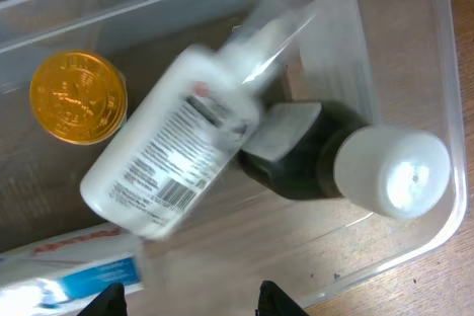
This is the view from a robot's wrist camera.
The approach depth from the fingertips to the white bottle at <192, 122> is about 9.3 cm.
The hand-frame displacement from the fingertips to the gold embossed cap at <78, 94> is 4.9 cm to the left, 4.4 cm up and 7.2 cm forward.
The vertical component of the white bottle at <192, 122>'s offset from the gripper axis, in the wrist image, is 2.6 cm up.
